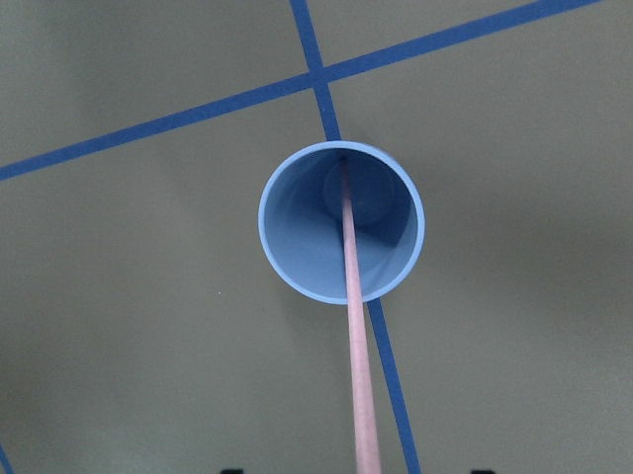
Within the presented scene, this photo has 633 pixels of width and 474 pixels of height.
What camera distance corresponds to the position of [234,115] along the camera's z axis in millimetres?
344

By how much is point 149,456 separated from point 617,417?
397 millimetres

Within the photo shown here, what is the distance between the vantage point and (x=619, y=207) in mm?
302

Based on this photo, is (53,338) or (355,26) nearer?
(355,26)

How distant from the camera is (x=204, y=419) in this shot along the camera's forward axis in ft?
1.342

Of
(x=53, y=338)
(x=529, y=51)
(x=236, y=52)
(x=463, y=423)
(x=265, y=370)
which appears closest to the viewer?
(x=529, y=51)

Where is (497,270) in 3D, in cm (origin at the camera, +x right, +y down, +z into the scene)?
(12.8, 2.5, 32.7)

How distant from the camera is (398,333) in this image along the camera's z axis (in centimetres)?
35.4

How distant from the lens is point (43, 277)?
0.415 metres

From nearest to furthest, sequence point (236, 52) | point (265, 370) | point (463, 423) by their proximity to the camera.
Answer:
point (236, 52) < point (463, 423) < point (265, 370)

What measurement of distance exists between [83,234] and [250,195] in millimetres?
159

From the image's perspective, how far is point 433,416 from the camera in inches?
14.23

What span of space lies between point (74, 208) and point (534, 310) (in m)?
0.377

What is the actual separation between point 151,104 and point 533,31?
0.907 ft

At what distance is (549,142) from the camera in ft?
0.993

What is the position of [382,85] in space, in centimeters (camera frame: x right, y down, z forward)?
(4.5, -10.5, 31.8)

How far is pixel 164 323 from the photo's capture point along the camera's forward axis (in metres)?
0.397

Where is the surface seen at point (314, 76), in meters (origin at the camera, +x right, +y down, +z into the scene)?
(-0.003, -0.113, 0.326)

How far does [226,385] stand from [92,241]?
6.73 inches

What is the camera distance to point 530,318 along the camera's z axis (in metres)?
0.329

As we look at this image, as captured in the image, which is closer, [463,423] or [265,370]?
[463,423]

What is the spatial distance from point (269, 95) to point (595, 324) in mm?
284

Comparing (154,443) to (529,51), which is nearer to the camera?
(529,51)
